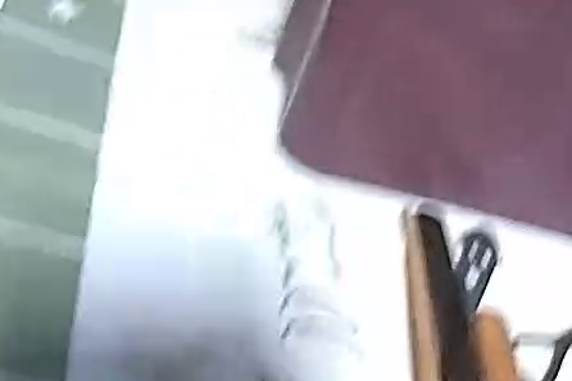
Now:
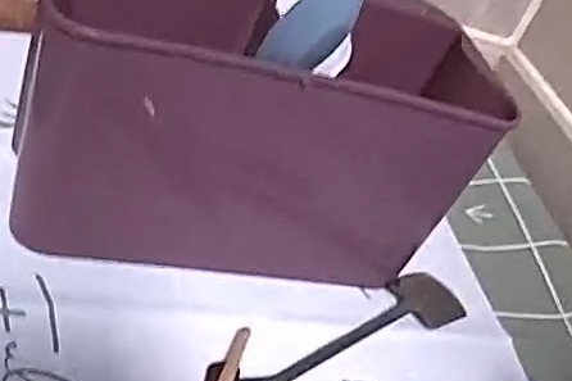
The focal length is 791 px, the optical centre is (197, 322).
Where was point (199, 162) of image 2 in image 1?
[500, 93]
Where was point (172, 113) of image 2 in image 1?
[485, 34]
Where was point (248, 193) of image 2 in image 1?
[539, 134]
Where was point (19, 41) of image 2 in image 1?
out of view
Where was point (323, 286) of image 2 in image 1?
out of view
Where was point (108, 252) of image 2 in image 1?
[384, 182]
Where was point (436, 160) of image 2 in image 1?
out of view
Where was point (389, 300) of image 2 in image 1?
out of view
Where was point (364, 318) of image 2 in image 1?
out of view
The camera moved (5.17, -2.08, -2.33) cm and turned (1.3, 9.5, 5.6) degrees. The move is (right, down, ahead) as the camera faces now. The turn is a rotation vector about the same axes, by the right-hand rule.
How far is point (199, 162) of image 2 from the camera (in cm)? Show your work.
Same point in image 1: (500, 93)
Lens distortion: too large to triangulate
Depth ≈ 28.1 cm
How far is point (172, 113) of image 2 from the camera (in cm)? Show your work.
Same point in image 1: (485, 34)
Lens distortion: too large to triangulate
Depth ≈ 26.2 cm
